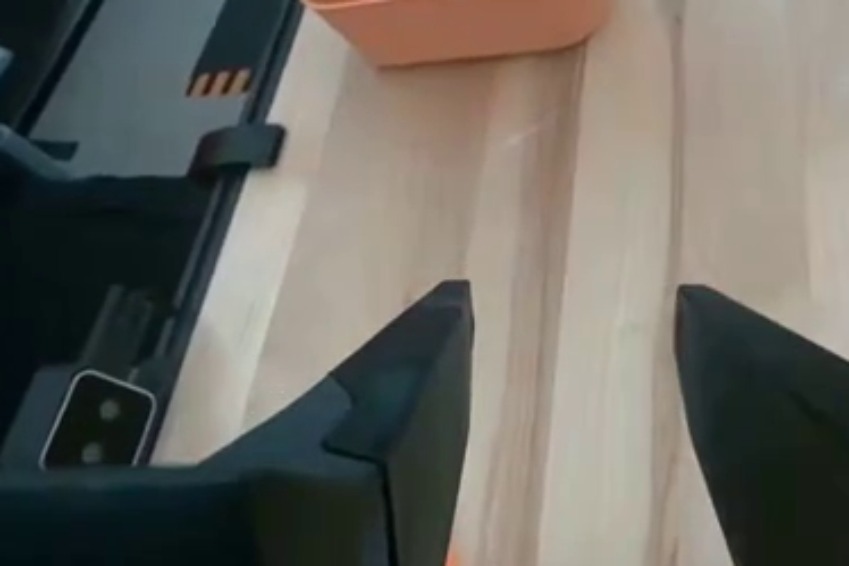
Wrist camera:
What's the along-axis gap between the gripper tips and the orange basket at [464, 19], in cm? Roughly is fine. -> The orange basket at [464, 19]: 25 cm.
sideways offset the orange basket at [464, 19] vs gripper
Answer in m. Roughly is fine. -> Looks like 0.03 m to the left.
